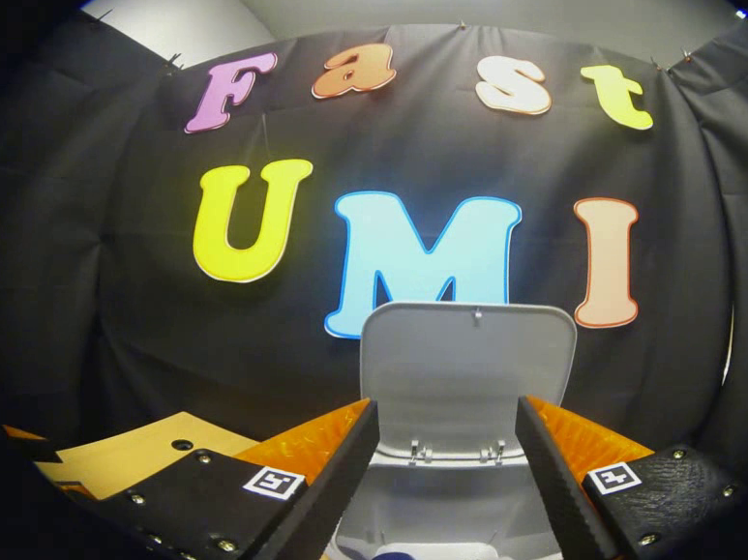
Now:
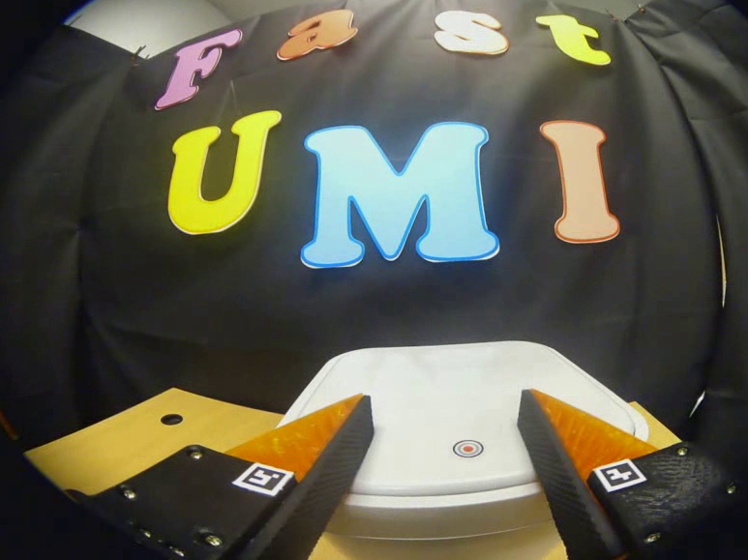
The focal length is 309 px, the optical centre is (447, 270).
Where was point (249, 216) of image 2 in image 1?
[275, 272]
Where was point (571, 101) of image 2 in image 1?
[608, 171]
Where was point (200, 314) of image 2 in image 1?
[220, 354]
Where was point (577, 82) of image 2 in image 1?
[616, 149]
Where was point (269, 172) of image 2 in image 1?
[297, 229]
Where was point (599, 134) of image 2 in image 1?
[632, 213]
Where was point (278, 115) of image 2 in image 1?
[309, 166]
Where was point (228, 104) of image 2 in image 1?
[259, 142]
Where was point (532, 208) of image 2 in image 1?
[556, 291]
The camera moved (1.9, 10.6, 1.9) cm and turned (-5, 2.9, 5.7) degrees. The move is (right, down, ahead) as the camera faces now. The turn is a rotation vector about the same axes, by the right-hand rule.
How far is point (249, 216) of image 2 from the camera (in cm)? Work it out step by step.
Same point in image 1: (275, 272)
Lens distortion: too large to triangulate
Estimated depth ≈ 49.0 cm
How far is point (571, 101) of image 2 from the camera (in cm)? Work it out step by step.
Same point in image 1: (608, 171)
Lens distortion: too large to triangulate
Estimated depth ≈ 55.3 cm
